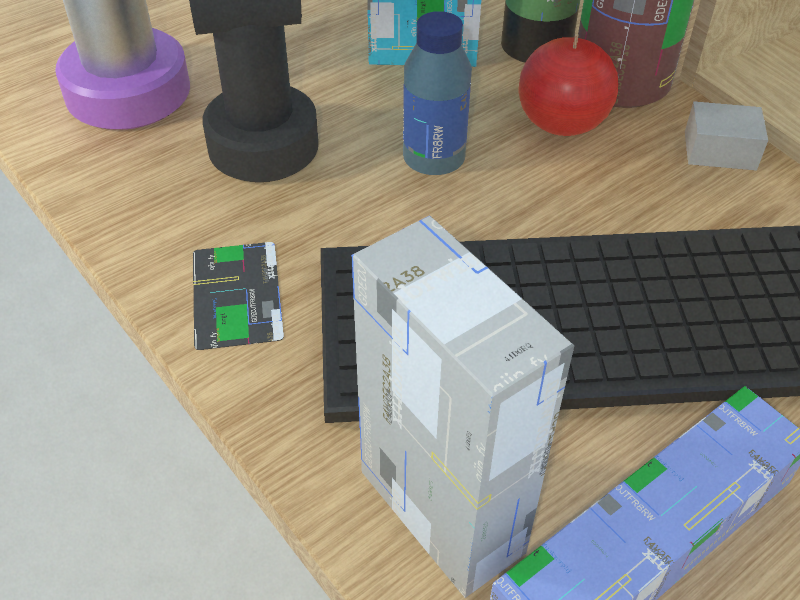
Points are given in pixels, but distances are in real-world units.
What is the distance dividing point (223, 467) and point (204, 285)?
3.219 feet

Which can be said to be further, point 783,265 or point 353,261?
point 783,265

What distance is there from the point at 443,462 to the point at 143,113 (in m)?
0.418

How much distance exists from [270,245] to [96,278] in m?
0.114

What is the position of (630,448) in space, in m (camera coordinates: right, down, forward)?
(0.128, 0.082, 0.514)

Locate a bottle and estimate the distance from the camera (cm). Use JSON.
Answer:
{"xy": [436, 96], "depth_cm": 61.7}

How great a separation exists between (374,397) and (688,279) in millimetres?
248

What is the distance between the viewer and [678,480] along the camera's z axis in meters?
0.451

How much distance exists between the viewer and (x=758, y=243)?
59.9 centimetres

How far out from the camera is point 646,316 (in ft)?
1.825

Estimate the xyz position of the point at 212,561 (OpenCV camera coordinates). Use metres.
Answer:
(-0.285, 0.398, 1.407)

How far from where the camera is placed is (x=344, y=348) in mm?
538

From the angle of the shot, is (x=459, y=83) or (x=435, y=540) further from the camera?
(x=459, y=83)

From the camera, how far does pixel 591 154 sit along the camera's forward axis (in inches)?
26.96

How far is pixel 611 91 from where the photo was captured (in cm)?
66.2

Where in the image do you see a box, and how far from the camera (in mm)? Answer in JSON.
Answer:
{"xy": [454, 398], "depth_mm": 357}

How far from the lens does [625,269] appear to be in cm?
58.2

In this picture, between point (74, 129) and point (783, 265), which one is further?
point (74, 129)

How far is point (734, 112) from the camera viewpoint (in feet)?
2.208
